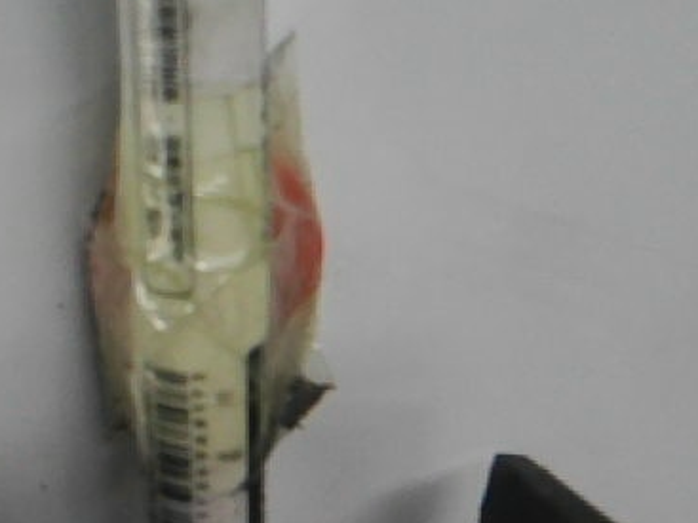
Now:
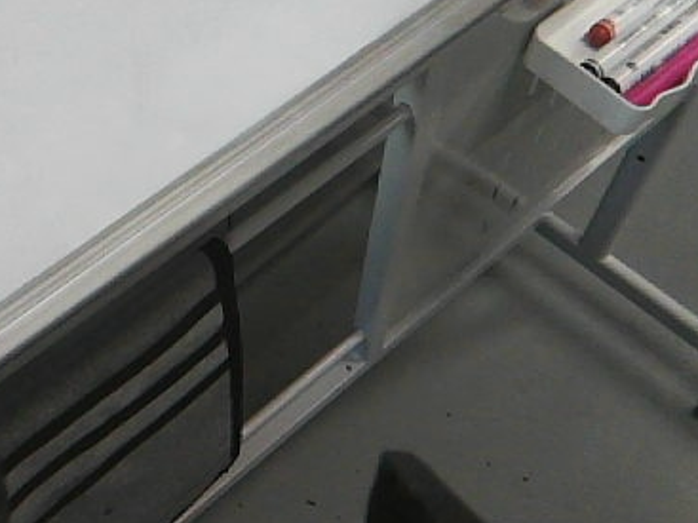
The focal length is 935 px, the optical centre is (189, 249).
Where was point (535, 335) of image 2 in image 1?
out of view
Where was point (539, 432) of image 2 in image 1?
out of view
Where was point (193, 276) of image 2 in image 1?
out of view
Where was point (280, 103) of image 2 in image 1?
out of view
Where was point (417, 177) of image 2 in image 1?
out of view
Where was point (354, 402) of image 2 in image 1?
out of view
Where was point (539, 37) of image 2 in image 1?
out of view
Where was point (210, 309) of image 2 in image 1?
out of view
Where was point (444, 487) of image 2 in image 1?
on the gripper
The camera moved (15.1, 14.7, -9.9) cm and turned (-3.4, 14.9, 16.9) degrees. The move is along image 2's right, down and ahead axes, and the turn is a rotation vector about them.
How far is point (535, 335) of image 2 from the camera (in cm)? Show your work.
In image 1: out of view, so can't triangulate
Estimated depth ≈ 123.2 cm
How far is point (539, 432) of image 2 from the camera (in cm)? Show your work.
In image 1: out of view, so can't triangulate
Estimated depth ≈ 116.0 cm
